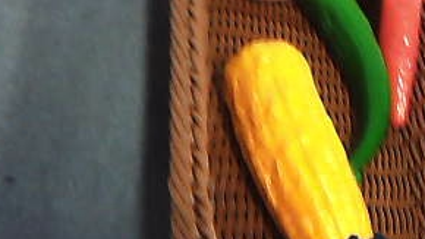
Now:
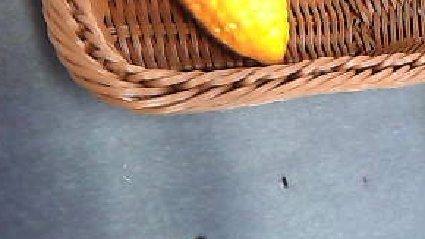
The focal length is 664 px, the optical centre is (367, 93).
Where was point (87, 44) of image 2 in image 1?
out of view
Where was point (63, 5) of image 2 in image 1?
[190, 215]
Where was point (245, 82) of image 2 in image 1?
out of view
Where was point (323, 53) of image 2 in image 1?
out of view
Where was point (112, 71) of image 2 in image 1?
out of view
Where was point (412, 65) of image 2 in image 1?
out of view
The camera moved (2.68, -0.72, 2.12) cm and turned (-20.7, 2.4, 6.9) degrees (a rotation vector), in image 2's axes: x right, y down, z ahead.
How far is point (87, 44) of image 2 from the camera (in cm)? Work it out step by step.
Match in image 1: out of view, so can't triangulate
Estimated depth: about 22.7 cm
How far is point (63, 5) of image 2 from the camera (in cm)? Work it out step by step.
Match in image 1: (190, 215)
Lens distortion: small
Corrected for the turn = (190, 215) rotated by (20.7, -2.4, -6.9) degrees = (162, -5)
Disparity in x = 162 - 63 = 99 px
Pixels from centre = 162 - 367 = -205 px
Depth = (focal length * move right - pixels from centre * move ahead) / disparity = (664 * 2.68 - (-205) * 2.12) / 99 = (1779.52 - (-434.6)) / 99 = 2214.12 / 99 = 22.4 cm
